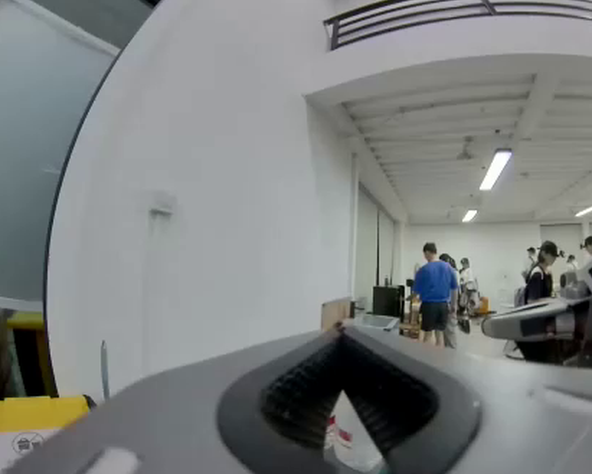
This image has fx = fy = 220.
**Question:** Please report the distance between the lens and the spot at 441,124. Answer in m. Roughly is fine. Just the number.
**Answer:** 1.84

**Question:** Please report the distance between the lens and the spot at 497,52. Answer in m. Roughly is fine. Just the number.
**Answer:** 0.72

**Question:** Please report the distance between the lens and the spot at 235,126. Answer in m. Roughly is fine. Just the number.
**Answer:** 1.07

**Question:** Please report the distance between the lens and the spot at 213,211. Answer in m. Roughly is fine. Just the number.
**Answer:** 0.99

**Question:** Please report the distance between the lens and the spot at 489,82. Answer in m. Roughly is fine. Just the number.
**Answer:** 1.10

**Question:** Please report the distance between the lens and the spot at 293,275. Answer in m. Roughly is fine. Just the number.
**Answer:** 1.48

